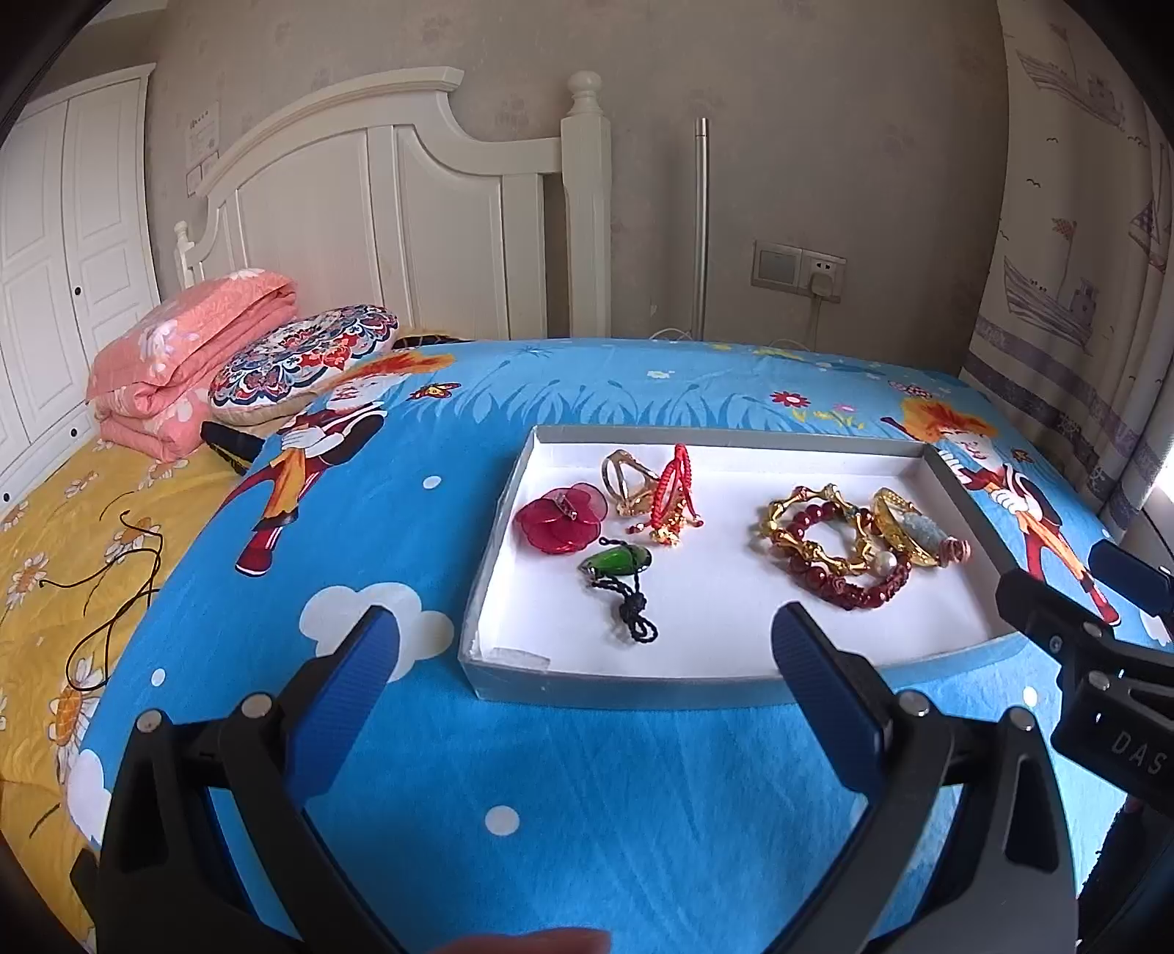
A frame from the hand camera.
Question: To set a sponge in the same half of the image as the part of the patterned cushion at <301, 360>, should the robot put it in the right or left half?
1: right
2: left
Answer: 2

Question: Measuring x from the photo's centre, increasing to the right, is the patterned cushion at <301, 360>'s horizontal error negative or positive?
1: positive
2: negative
Answer: 2

